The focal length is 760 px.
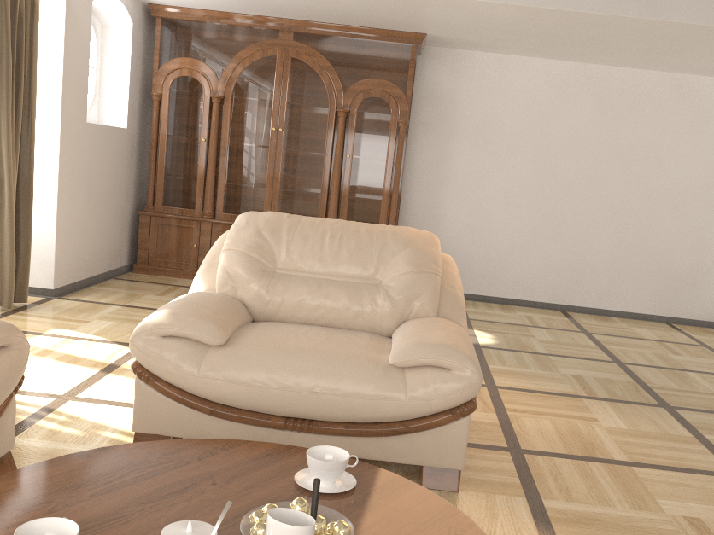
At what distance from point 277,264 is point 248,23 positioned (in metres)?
3.78

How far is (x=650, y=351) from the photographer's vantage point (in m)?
5.68

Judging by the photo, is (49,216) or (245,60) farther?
(245,60)

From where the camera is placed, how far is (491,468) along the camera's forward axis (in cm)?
305

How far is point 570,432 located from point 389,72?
12.7ft

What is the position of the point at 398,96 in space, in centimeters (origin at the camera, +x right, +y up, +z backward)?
(35, 145, -649)

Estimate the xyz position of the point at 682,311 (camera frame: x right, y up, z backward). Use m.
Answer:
(3.11, -0.42, -7.10)

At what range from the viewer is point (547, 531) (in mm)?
2534

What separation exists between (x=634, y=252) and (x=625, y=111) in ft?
4.32

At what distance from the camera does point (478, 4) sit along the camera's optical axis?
5.09 meters

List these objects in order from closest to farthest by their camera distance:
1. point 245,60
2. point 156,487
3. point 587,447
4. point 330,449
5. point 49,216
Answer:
point 156,487, point 330,449, point 587,447, point 49,216, point 245,60

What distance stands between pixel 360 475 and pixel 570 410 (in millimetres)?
2364

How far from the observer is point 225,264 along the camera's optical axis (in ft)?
10.8

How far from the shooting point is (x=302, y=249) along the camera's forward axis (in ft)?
10.9

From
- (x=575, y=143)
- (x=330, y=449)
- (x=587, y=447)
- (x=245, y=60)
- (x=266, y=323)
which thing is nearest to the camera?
(x=330, y=449)

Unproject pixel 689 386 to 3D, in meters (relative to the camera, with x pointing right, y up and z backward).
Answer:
(2.11, -0.76, -4.72)

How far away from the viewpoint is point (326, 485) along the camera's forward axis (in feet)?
5.87

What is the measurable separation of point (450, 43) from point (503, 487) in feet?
15.6

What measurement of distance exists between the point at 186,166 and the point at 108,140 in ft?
2.57

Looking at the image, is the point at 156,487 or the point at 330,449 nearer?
the point at 156,487

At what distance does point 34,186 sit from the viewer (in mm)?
5333

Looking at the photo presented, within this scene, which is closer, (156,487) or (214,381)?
(156,487)

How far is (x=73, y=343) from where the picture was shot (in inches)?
169
